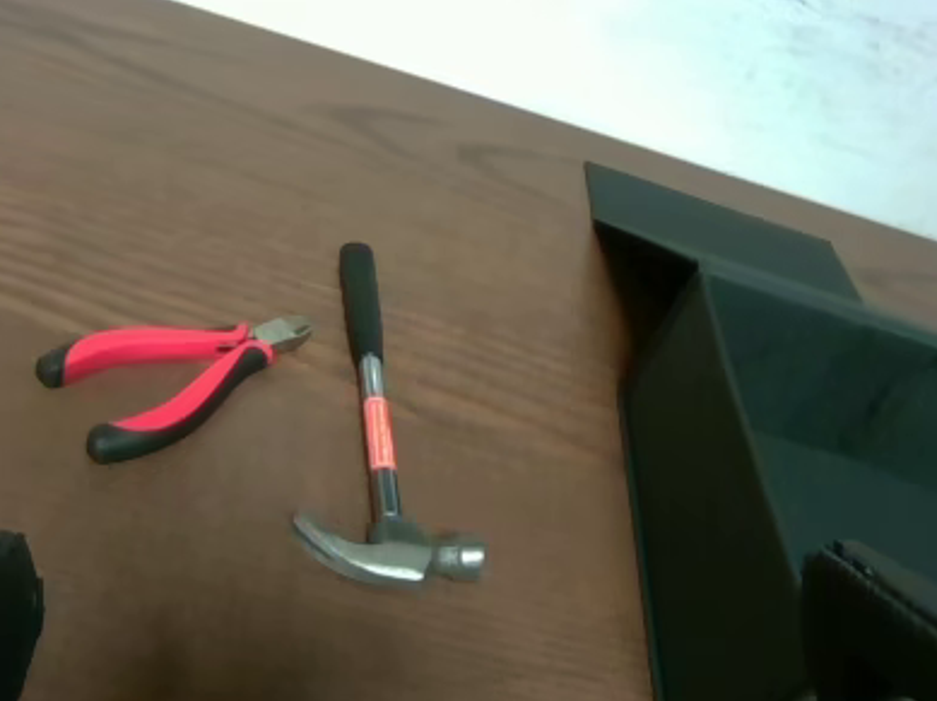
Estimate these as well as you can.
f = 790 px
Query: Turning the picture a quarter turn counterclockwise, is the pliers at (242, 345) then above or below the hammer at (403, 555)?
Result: below
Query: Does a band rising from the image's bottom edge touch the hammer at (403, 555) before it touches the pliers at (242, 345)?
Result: yes
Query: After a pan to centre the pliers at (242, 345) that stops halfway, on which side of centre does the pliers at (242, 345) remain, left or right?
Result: left
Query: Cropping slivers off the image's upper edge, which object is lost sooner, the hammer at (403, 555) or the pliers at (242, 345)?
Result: the pliers
